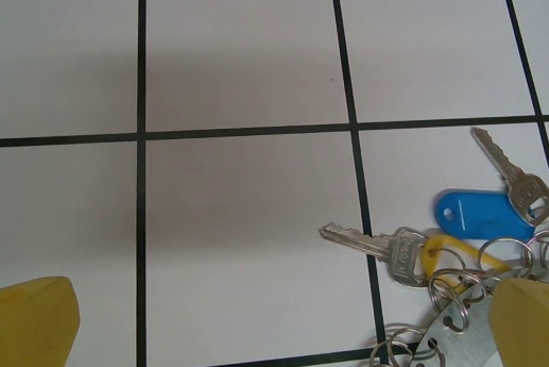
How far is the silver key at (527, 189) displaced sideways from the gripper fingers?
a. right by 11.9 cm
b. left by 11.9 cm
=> a.
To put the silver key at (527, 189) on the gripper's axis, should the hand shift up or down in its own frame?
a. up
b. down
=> b.
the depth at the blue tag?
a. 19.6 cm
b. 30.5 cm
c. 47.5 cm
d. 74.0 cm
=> a.
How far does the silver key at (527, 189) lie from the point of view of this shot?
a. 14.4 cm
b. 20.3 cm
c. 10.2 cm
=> b.
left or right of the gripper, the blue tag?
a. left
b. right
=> b.
